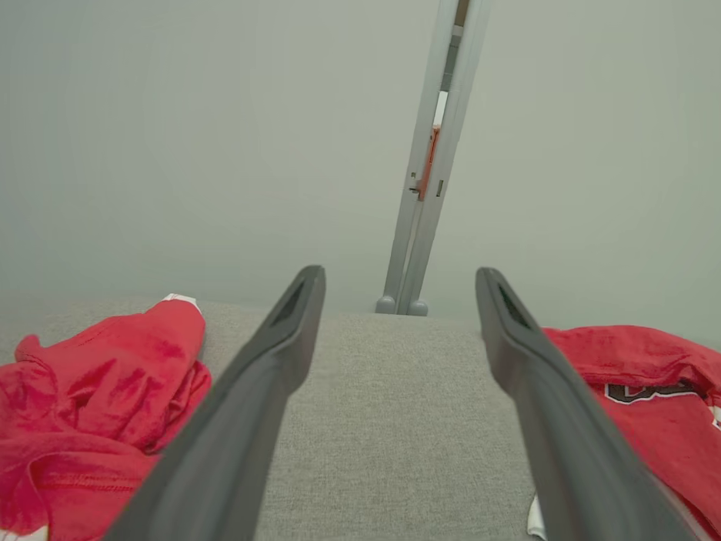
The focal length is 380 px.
What distance separates the surface at <344, 501> from the camera, in m? No need to be exact. roughly 0.24 m
Next, the distance between the surface at <616, 242> and the surface at <698, 203>. Use m. No need to be exact. roughly 0.21 m
Give an estimate of the distance between the surface at <167, 194> and the surface at <45, 207>. Use m. No need to be exact. roughly 0.20 m
distance camera the surface at <698, 203>
Use m. No need to be exact. roughly 0.77 m
Which lies at a shorter distance from the camera: the surface at <616, 242> or the surface at <120, 451>? the surface at <120, 451>
Could you estimate how far the surface at <167, 194> is from the camera, in m? No need to be exact. roughly 0.67 m
Estimate how far from the lens the surface at <176, 336> is. Use m. No need to be exact. roughly 0.32 m
